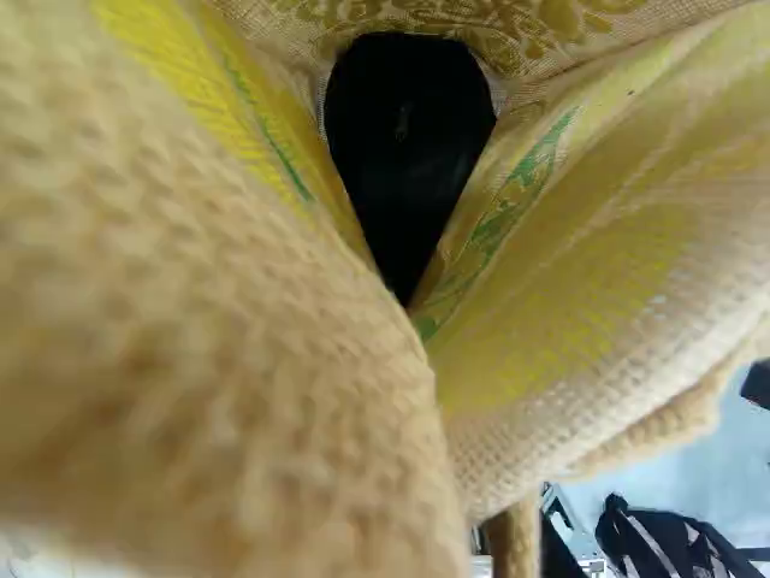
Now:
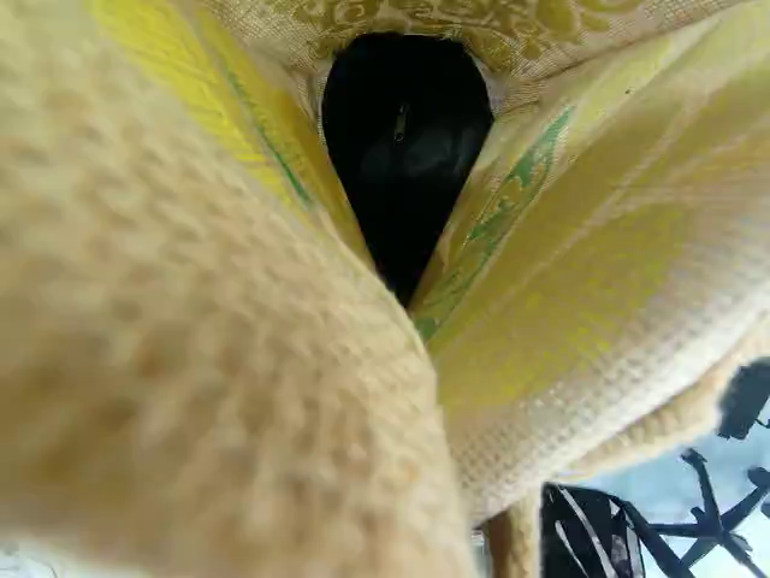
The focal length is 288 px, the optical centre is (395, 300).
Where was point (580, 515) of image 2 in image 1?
[654, 548]
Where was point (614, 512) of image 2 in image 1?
[692, 538]
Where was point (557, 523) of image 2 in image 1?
[626, 558]
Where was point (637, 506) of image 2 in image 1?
[716, 527]
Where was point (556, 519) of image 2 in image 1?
[624, 554]
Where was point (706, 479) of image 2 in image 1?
out of view
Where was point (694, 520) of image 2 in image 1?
out of view
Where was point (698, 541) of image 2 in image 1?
out of view
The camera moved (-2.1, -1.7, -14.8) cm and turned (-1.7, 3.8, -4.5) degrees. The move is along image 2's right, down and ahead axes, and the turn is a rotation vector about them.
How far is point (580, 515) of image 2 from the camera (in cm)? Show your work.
Match in image 1: (654, 548)
Lens distortion: too large to triangulate
Depth by eye ≈ 113.8 cm
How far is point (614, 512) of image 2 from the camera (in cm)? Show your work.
Match in image 1: (692, 538)
Lens distortion: too large to triangulate
Depth by eye ≈ 114.3 cm
